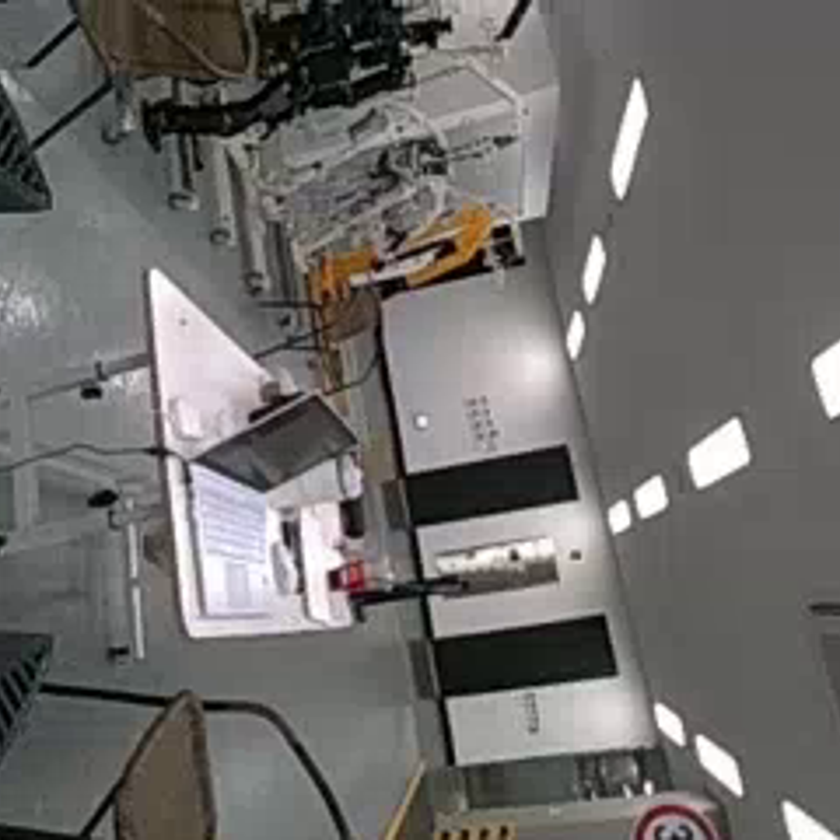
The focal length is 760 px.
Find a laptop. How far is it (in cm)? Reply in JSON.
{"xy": [302, 435], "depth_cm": 133.8}
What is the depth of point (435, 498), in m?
9.383
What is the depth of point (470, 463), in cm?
933.8
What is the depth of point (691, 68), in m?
4.320
